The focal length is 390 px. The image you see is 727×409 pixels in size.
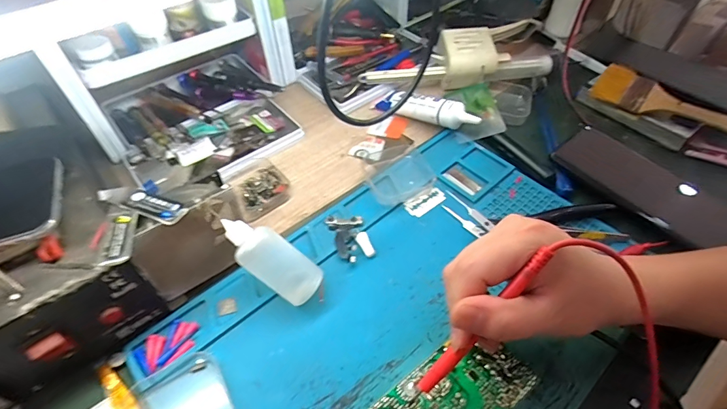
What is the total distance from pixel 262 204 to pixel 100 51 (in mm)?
207

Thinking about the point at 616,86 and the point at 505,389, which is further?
the point at 616,86

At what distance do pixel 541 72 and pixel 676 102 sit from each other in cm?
14.5

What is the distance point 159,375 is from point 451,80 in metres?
0.431

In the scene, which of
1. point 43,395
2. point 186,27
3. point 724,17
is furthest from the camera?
point 724,17

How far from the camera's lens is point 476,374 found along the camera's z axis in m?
0.259

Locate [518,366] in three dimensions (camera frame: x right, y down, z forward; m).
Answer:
(0.103, 0.108, 0.261)

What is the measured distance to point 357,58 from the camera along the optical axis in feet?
1.775

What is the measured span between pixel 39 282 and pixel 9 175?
5.76 inches

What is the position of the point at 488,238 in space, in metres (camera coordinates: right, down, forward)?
(0.075, 0.021, 0.234)

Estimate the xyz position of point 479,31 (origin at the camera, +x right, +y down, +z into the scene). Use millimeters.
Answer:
(143, -214, 483)

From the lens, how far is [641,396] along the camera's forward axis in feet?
0.877

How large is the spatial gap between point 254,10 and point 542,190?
1.172ft

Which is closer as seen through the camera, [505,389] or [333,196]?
[505,389]

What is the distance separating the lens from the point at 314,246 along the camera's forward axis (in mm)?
351

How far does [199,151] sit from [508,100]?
14.69 inches

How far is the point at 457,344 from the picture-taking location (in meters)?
0.222

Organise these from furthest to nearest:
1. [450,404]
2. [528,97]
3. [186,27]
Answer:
[528,97] → [186,27] → [450,404]

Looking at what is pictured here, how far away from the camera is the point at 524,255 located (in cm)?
21.2

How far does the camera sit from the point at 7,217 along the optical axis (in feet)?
1.058

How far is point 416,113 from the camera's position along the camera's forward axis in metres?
0.443

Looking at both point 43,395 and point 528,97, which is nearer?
point 43,395

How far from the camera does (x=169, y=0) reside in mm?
402
